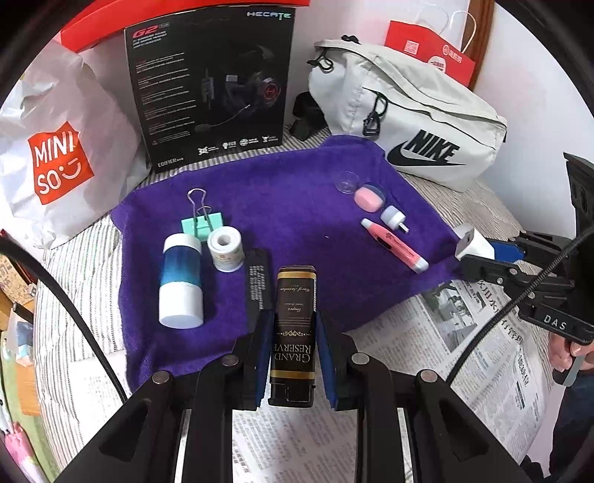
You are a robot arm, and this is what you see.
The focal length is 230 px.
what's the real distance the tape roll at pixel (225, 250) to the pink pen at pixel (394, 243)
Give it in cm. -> I'd say 16.7 cm.
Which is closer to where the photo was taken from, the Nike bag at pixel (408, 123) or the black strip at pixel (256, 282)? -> That's the black strip.
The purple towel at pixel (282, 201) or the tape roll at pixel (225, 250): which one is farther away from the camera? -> the purple towel
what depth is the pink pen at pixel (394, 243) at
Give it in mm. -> The depth is 224 mm.
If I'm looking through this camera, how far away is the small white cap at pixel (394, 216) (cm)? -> I'd estimate 23.5 cm.
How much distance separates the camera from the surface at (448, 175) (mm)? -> That's 305 mm.
